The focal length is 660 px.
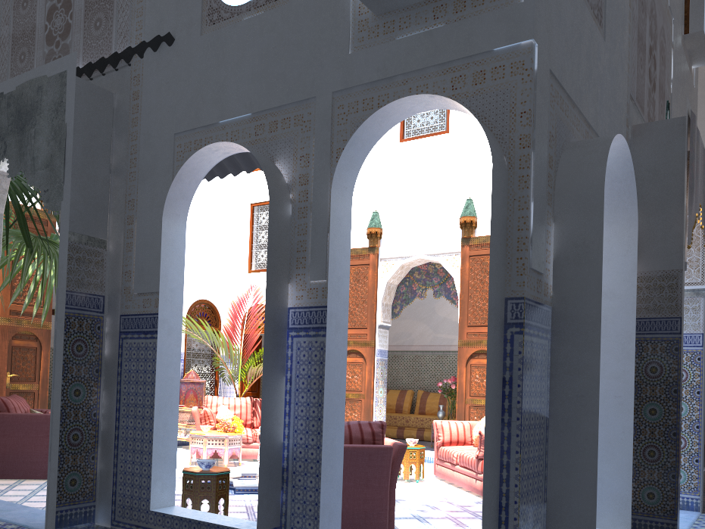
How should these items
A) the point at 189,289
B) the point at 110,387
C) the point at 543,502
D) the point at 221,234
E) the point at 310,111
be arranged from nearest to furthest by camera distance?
the point at 543,502, the point at 310,111, the point at 110,387, the point at 189,289, the point at 221,234

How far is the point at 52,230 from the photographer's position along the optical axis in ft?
22.7

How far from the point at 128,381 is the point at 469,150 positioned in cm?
534

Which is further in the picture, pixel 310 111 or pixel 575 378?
pixel 310 111

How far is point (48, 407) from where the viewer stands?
9.14 metres

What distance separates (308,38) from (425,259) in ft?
16.8

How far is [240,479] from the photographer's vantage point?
567 cm

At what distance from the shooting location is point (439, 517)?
4.24 metres

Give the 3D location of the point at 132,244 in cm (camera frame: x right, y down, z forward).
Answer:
(-114, -10, 347)

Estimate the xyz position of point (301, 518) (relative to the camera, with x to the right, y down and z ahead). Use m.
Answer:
(-0.21, 1.05, 2.62)

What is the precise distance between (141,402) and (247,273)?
603 cm

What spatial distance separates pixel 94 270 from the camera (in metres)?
3.50

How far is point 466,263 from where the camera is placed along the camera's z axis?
292 inches

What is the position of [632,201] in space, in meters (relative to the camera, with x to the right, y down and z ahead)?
(1.24, -0.27, 3.05)

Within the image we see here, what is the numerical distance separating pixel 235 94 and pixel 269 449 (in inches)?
64.5

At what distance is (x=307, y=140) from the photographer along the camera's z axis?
2.92 m

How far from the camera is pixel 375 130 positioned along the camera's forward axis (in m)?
2.66

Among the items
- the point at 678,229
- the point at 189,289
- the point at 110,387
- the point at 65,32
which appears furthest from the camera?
the point at 189,289

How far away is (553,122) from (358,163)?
2.46 ft

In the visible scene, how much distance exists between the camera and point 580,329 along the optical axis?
2.46m

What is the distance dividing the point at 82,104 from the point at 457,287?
4812 mm

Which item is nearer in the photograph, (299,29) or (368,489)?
(299,29)

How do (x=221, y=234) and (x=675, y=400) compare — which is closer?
(x=675, y=400)
